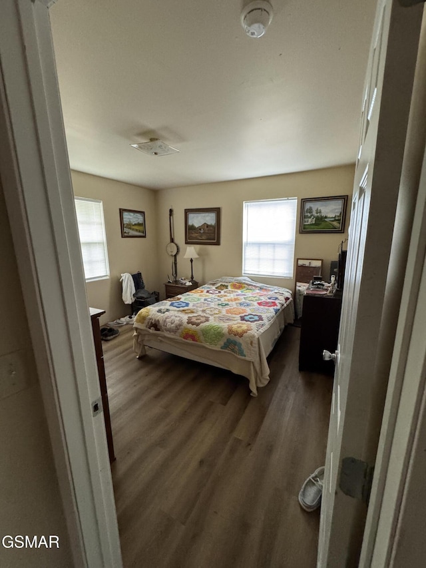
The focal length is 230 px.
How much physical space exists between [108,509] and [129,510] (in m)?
0.61

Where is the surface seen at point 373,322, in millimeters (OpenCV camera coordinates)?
(298, 72, 433)

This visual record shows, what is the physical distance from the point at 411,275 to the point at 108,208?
14.5 feet

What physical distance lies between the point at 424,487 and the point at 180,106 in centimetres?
231

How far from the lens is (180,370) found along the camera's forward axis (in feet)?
8.70

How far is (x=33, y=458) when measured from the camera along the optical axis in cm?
70

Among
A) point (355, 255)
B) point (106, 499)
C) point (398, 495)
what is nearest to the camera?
point (398, 495)

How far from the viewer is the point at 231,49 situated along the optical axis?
4.23ft

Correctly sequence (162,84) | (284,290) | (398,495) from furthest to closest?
1. (284,290)
2. (162,84)
3. (398,495)

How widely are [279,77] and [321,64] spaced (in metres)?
0.25

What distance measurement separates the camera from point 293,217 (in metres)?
3.84

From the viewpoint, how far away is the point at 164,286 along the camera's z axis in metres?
5.12

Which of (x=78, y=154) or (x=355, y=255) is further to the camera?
(x=78, y=154)

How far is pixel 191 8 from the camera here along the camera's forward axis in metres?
1.07

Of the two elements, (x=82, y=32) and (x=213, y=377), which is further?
(x=213, y=377)

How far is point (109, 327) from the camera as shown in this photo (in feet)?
12.6

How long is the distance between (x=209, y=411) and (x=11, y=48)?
7.41 feet

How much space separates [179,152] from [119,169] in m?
1.21

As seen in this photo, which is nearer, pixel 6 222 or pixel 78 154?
pixel 6 222

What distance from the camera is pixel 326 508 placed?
827 mm

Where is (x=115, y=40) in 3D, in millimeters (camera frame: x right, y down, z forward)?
(-518, -1293, 1232)

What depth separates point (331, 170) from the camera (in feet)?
11.3

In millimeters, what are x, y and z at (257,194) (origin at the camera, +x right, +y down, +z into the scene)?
(765, -1554, 4016)
